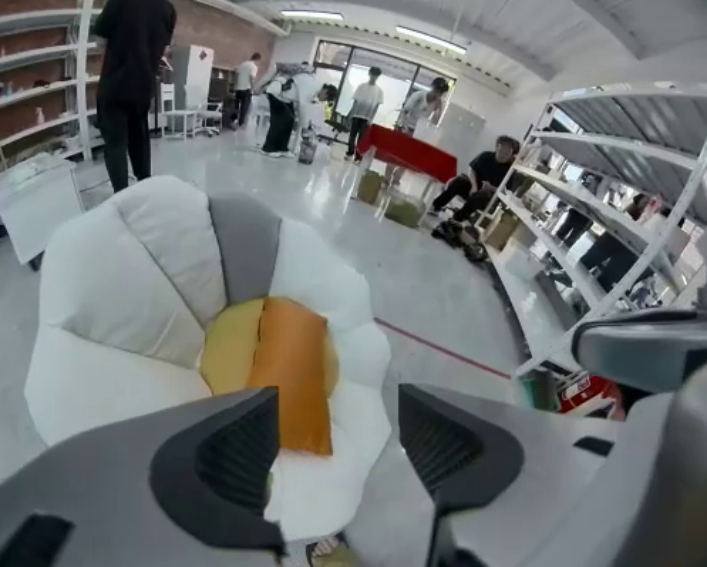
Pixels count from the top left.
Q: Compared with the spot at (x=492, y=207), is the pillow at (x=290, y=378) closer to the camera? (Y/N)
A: Y
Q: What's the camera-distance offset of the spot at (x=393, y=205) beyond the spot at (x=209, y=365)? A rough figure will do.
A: It's 5ft deeper.
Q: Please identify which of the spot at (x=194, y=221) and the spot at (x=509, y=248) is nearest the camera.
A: The spot at (x=194, y=221) is closer.
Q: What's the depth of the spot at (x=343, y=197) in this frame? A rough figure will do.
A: Around 7ft.
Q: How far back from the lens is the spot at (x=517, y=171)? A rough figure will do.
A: It's roughly 6ft from the lens.
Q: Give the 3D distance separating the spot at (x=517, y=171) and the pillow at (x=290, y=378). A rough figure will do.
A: I'd say 10ft.
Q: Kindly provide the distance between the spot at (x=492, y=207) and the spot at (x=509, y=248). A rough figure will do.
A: About 3ft apart.
